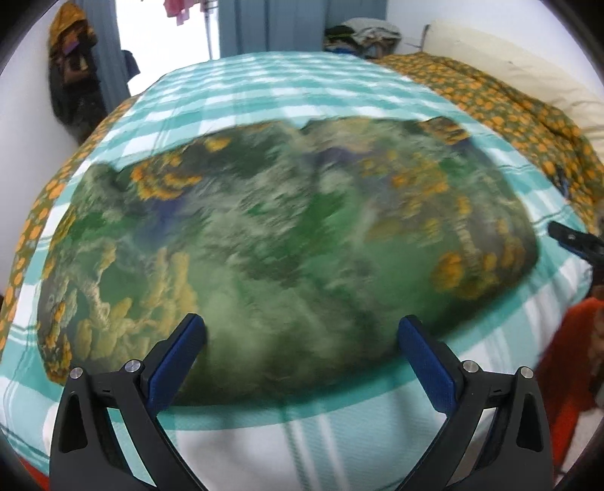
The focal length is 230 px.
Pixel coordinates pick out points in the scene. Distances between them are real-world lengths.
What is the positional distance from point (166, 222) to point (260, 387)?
145 millimetres

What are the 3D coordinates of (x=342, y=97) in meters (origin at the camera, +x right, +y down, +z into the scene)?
(0.112, -0.394, 0.481)

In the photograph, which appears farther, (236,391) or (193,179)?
(193,179)

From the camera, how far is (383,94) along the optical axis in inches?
20.69

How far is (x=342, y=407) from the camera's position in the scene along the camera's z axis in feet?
0.38

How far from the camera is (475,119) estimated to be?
49.8 centimetres

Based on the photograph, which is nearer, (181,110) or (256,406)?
(256,406)

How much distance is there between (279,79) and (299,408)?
0.79 meters

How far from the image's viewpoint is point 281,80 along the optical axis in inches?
22.53

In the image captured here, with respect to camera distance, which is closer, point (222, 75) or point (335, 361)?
point (335, 361)

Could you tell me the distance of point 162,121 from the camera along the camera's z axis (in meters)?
0.42

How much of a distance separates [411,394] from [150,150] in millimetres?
510

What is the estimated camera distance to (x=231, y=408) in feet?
0.38

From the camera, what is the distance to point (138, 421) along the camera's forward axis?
0.126ft

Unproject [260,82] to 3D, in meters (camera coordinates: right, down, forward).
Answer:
(-0.115, -0.530, 0.567)

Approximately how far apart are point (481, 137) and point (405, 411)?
25.87 inches

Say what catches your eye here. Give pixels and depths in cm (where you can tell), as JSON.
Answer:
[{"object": "orange-dotted blanket", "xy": [509, 110]}, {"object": "large green garment", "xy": [283, 234]}, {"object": "cream pillow", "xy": [529, 64]}, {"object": "teal checked bed sheet", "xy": [264, 83], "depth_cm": 55.5}]

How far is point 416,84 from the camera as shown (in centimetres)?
66.7
